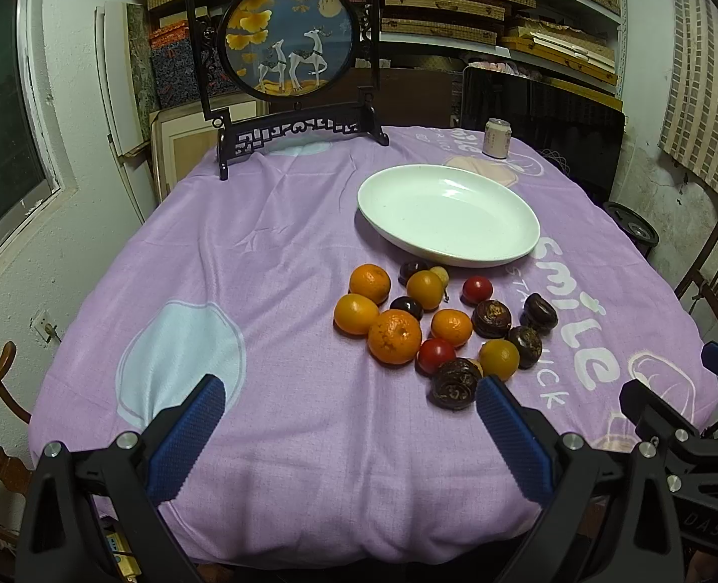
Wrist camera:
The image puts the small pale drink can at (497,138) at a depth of 60 centimetres.
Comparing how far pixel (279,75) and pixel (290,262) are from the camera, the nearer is pixel (290,262).
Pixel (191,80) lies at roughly 110 centimetres from the camera.
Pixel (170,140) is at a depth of 117 centimetres.
